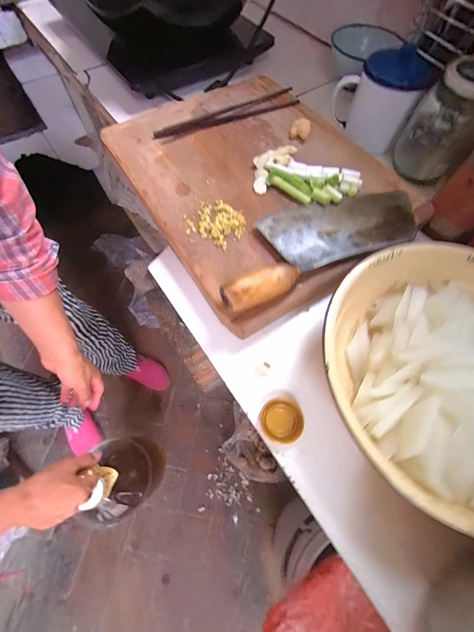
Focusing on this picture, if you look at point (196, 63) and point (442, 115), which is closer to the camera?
point (442, 115)

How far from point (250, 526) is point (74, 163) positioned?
1.517m

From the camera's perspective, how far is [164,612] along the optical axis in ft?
2.420

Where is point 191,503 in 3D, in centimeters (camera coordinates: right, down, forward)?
(-15.0, 61.2, 83.2)

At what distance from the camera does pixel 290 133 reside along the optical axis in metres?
0.372

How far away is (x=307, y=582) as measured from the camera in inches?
17.82

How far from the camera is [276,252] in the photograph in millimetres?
284

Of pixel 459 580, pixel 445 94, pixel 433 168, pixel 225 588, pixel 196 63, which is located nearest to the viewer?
pixel 459 580

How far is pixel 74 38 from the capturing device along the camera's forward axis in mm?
561

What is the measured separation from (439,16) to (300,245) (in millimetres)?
375

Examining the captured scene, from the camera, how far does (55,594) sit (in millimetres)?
730

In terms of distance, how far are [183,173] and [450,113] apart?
12.77 inches

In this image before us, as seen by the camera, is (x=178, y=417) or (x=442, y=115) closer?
(x=442, y=115)

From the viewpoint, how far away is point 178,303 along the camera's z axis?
0.303 metres

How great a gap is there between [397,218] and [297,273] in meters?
0.154

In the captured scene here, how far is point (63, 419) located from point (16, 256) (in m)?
0.677

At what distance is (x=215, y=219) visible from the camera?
0.999 ft

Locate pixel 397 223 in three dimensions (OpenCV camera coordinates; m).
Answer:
(0.185, -0.106, 0.294)

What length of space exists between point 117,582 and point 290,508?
55.3 centimetres

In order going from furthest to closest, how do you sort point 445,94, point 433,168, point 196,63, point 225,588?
1. point 225,588
2. point 196,63
3. point 433,168
4. point 445,94

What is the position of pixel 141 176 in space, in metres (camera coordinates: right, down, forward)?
(-0.125, -0.182, 0.334)

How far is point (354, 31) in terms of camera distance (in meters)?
0.467

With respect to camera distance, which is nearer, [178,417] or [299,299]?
[299,299]
